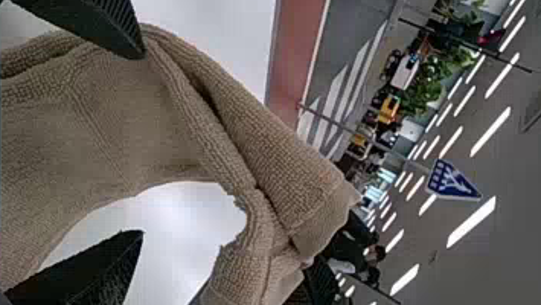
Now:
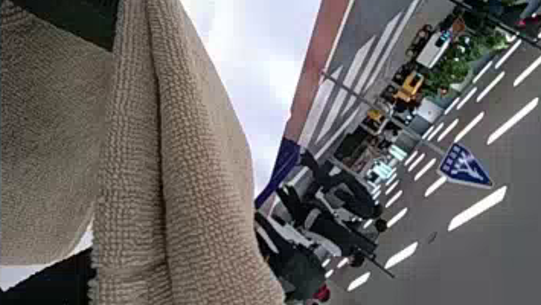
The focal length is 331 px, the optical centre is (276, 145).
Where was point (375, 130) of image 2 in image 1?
[361, 155]
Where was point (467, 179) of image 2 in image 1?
[455, 193]
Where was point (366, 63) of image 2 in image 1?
[343, 91]
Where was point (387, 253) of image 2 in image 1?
[390, 280]
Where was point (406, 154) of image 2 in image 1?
[395, 176]
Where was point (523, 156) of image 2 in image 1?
[506, 164]
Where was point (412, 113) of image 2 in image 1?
[395, 135]
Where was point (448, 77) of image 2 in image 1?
[423, 96]
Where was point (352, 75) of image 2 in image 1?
[331, 104]
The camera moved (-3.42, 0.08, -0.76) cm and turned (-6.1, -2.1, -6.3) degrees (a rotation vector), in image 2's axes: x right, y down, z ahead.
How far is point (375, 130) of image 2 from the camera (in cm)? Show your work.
Match in image 1: (361, 155)
Lens distortion: small
Corrected for the turn = (361, 155) rotated by (6.1, 2.1, 6.3) degrees = (374, 130)
Parallax in x = 374 − 375 = -1 px, too small to triangulate
Depth by eye ≈ 756.4 cm
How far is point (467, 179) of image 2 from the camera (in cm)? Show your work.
Match in image 1: (455, 193)
Lens distortion: small
Corrected for the turn = (455, 193) rotated by (6.1, 2.1, 6.3) degrees = (464, 178)
Parallax in x = 464 − 467 = -3 px, too small to triangulate
Depth by eye ≈ 291.2 cm
